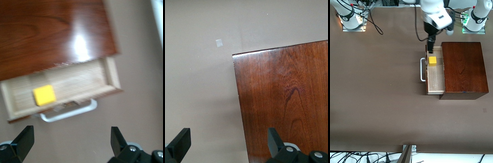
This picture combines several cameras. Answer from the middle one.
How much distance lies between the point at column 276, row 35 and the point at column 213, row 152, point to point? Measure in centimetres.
59.2 centimetres
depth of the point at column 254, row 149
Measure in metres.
0.381 metres
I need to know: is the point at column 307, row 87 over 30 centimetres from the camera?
yes
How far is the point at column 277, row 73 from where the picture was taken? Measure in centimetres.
36.0 centimetres
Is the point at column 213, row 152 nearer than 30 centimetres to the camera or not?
no
